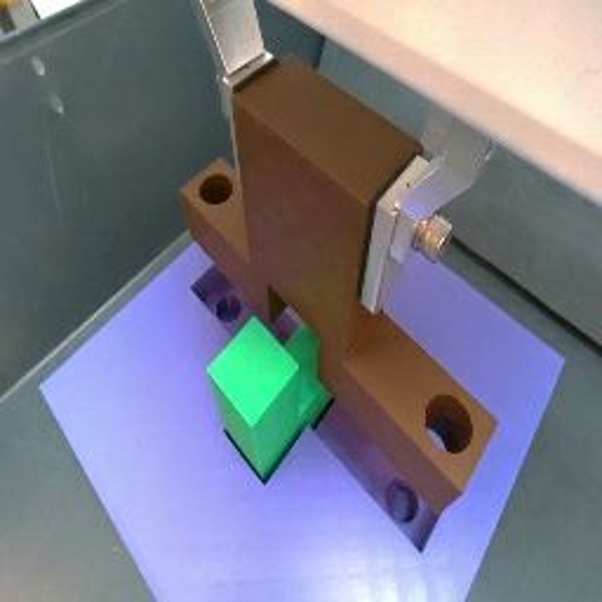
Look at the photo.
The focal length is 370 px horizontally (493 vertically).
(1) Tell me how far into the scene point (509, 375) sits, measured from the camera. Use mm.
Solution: 221 mm.
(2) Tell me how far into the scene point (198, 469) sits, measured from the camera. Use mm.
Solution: 197 mm.
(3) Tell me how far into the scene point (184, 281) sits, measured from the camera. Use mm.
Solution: 254 mm.
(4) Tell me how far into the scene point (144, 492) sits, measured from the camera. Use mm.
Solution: 191 mm.
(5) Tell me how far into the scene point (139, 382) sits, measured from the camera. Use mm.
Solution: 219 mm.
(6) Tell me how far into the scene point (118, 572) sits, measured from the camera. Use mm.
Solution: 222 mm.
